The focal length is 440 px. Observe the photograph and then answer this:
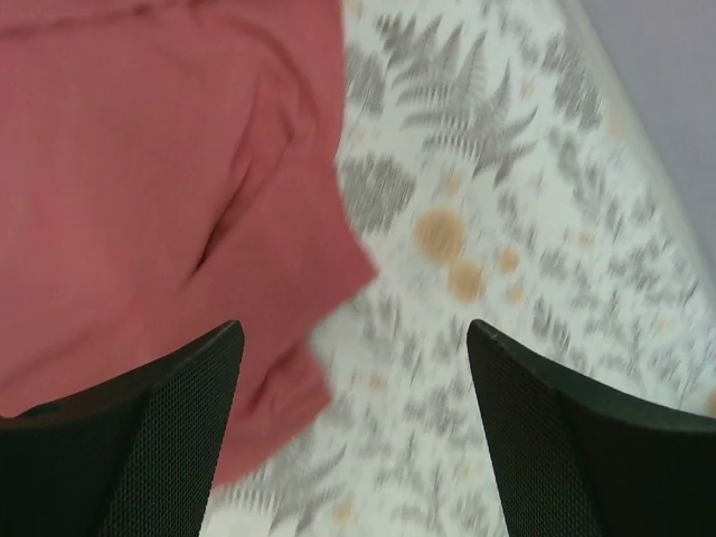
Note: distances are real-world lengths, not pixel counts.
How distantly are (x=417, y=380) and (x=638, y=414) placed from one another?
0.869 ft

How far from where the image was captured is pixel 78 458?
0.06 meters

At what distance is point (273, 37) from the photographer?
31.0cm

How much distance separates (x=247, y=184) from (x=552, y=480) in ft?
0.90

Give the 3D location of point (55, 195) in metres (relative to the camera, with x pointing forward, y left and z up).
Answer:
(0.293, 0.204, 0.053)

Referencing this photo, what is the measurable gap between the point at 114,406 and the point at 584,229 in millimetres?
362

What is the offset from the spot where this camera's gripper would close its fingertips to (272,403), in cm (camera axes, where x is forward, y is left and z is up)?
(13.4, 5.4, -6.5)

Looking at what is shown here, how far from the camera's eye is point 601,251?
0.35m

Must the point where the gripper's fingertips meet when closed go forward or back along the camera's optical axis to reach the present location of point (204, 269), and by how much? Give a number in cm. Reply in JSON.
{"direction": "forward", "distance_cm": 13.7}

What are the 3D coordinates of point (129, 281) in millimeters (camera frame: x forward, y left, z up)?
(299, 157, -5)

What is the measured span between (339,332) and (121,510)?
248 millimetres

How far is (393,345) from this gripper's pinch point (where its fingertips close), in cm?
18.3

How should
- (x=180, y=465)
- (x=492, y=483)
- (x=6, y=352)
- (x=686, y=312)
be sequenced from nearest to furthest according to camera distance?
(x=180, y=465) → (x=6, y=352) → (x=492, y=483) → (x=686, y=312)

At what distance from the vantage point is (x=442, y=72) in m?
0.34

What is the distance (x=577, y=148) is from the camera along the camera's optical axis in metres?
0.35

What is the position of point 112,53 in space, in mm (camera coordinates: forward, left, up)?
(300, 170, 152)

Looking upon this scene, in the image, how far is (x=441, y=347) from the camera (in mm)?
333

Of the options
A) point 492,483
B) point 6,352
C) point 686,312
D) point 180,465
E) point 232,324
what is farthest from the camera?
point 686,312

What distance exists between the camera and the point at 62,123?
0.29m

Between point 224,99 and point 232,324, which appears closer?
point 232,324

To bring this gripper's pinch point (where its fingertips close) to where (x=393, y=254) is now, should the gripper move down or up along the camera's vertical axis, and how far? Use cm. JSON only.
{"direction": "up", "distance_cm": 3.3}

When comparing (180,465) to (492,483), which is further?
(492,483)

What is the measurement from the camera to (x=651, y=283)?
362 millimetres

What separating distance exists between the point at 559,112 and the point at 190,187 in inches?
11.48

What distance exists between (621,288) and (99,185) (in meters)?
0.40

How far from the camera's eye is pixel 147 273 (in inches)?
11.82

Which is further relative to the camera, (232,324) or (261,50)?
(261,50)
